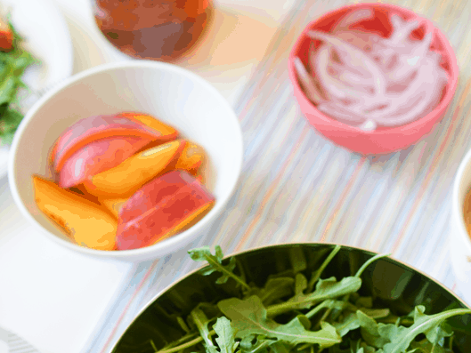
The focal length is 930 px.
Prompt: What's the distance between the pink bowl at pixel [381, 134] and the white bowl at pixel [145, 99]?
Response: Approx. 154 mm

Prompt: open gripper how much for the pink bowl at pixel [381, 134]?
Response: Approx. 103 mm

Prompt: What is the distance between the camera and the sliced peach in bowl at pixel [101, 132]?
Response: Approx. 573 mm

